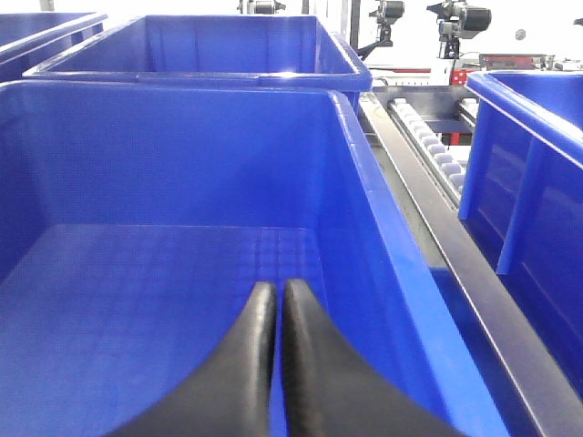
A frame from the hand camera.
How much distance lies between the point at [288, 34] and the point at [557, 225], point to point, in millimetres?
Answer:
roughly 665 millimetres
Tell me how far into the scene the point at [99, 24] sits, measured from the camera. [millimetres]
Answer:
roughly 869 millimetres
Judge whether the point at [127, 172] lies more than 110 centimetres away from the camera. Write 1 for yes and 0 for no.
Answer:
0
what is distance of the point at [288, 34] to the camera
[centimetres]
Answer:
roughly 88 centimetres
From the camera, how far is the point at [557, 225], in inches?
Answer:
roughly 14 inches
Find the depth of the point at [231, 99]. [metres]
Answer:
roughly 0.43 metres
